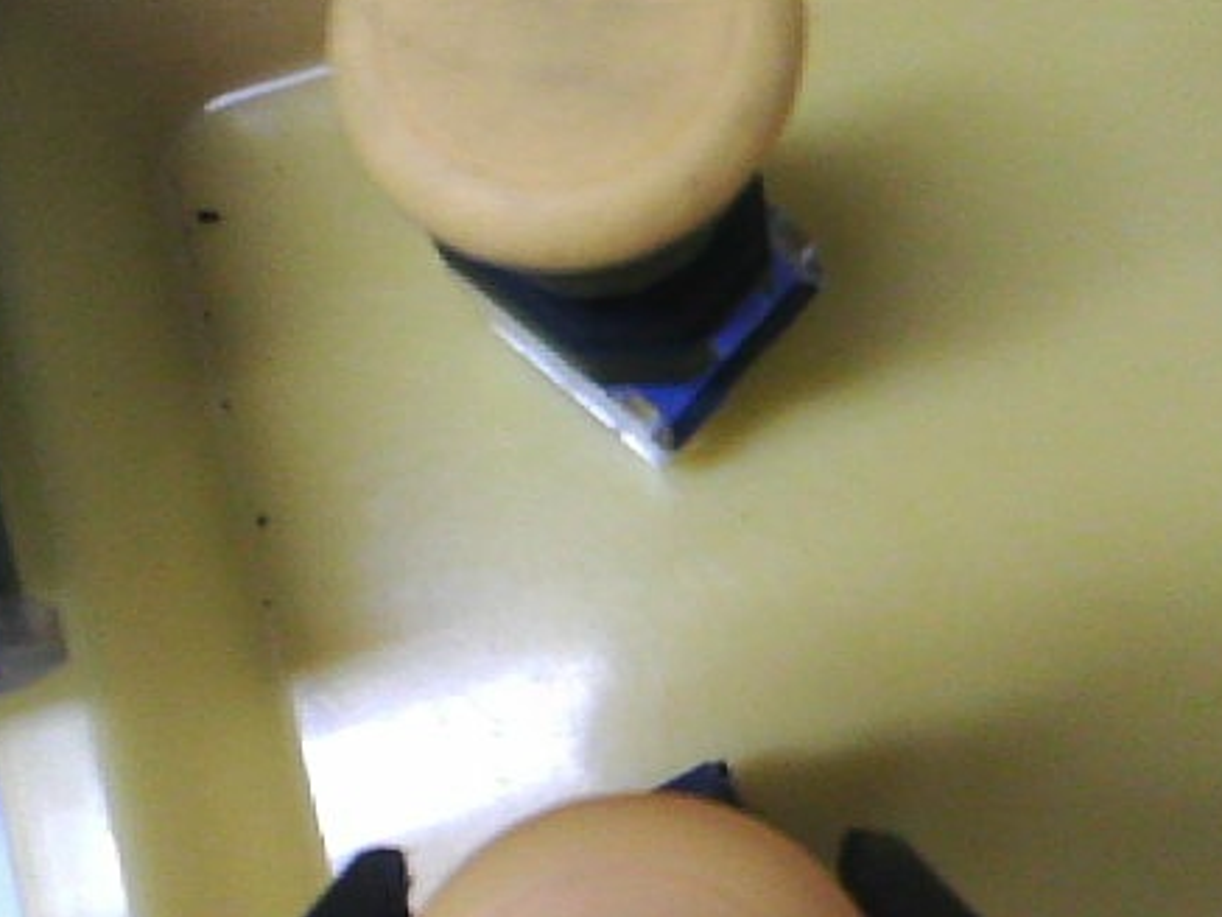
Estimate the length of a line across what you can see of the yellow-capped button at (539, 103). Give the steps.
Real span ≈ 3.5 cm
Endpoints: (342, 103), (789, 103)
Span in the image = 789 - 342 = 447 px
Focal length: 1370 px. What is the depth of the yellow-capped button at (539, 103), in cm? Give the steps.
Depth = focal length × real span / span in the image = 1370 × 3.5 / 447 = 10.7 cm
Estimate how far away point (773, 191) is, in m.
0.183
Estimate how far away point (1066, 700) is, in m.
0.172
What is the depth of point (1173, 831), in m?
0.169
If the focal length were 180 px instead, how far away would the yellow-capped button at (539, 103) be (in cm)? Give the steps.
Depth = focal length × real span / span in the image = 180 × 3.5 / 447 = 1.4 cm
